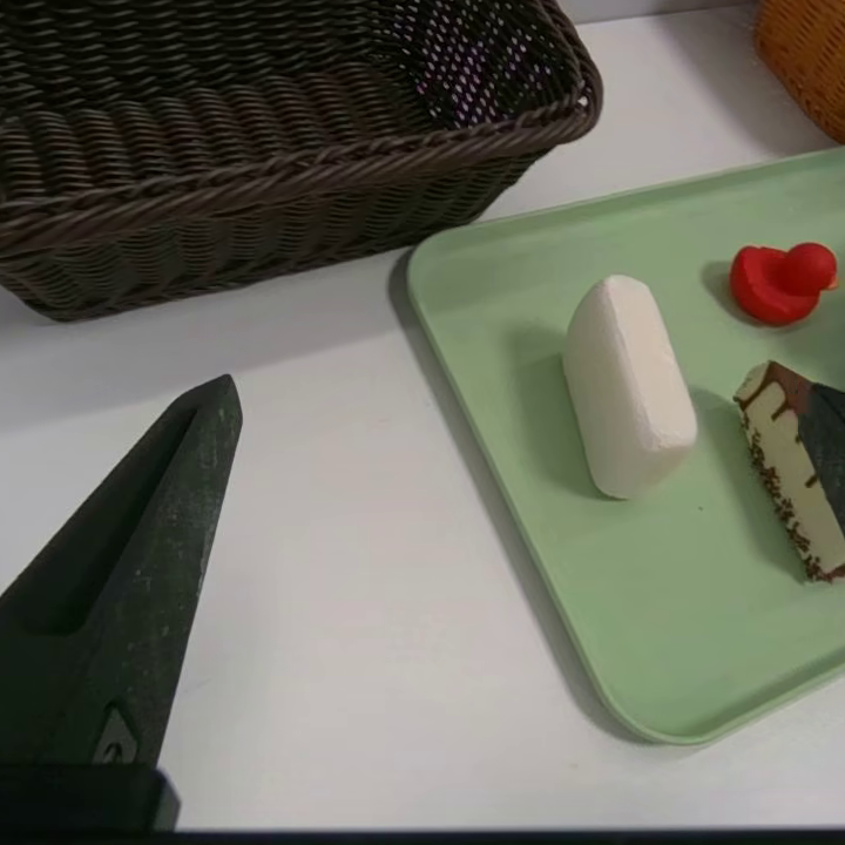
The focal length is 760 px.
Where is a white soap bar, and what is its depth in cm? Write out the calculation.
Pixel: (634, 412)
Edge pixels: (600, 282), (654, 485)
Span in pixels = sqrt((654 - 600)**2 + (485 - 282)**2) = 210 px
Physical span ~ 9.0 cm
Distance = focal length * physical span / span in pixels = 760 * 9.0 / 210 = 32.6 cm
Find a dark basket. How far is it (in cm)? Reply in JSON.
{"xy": [134, 154], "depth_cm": 39.2}
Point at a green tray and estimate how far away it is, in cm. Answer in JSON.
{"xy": [708, 635], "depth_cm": 32.1}
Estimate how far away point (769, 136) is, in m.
0.497
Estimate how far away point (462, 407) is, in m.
0.351
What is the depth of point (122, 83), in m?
0.406
